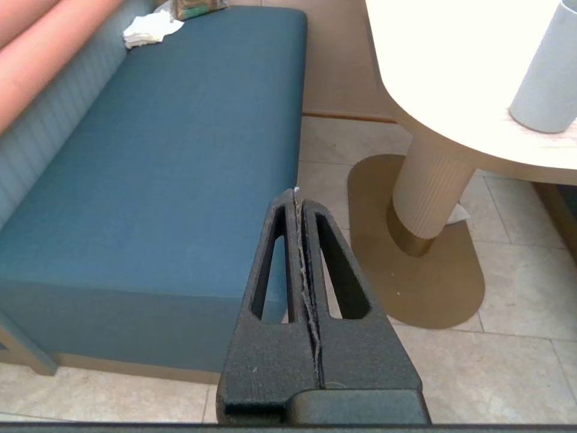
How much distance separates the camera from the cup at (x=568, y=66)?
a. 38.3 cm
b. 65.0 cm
a.
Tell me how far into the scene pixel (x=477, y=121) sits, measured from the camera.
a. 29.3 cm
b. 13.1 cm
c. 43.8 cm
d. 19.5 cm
c.
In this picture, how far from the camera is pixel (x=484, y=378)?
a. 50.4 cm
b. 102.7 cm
b.
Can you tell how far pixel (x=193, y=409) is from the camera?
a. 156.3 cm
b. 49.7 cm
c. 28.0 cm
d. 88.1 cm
d.
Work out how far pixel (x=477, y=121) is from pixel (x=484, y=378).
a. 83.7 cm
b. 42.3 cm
a.
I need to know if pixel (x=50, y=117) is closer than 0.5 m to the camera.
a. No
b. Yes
a.
